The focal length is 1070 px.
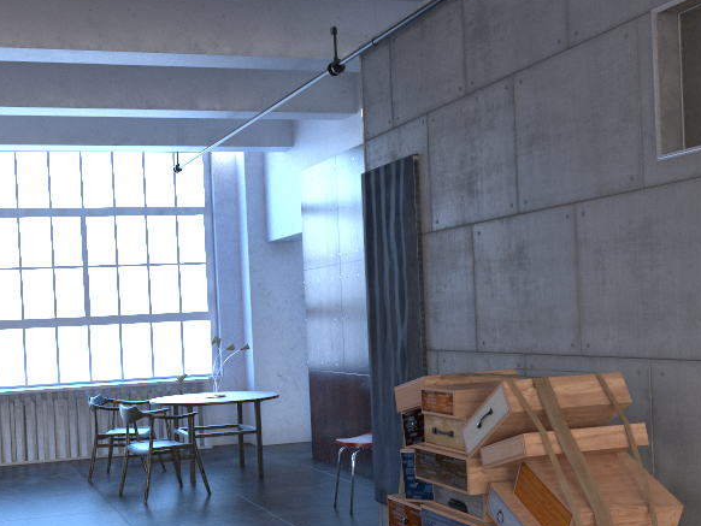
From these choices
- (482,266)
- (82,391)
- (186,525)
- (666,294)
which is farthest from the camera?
(82,391)

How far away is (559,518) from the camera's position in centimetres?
379

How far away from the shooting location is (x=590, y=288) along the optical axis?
479 cm

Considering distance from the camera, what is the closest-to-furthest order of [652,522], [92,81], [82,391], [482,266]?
[652,522], [482,266], [92,81], [82,391]

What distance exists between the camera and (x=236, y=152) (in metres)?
13.4

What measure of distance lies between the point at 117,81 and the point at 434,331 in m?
4.50

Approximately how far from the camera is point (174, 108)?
31.5 feet

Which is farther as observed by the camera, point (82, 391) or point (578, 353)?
point (82, 391)

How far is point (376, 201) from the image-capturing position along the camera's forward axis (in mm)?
6995

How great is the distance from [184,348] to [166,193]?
6.38 ft

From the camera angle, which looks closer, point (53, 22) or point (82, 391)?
point (53, 22)

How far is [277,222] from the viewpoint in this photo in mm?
12695

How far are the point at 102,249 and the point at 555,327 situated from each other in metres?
8.82

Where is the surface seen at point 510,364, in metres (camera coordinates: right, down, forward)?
(0.82, 0.52, 5.47)

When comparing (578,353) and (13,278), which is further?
(13,278)

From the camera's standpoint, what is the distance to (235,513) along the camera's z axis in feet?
27.8

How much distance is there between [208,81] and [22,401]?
194 inches

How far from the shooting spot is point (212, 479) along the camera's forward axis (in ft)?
33.9

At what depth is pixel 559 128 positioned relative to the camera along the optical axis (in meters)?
5.02

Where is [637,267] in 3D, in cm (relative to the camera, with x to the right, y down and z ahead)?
(119, 2, 447)

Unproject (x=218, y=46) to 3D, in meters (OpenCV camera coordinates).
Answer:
(-0.95, -1.55, 7.72)

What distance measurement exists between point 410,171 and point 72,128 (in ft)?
19.0

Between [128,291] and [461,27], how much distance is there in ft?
26.2
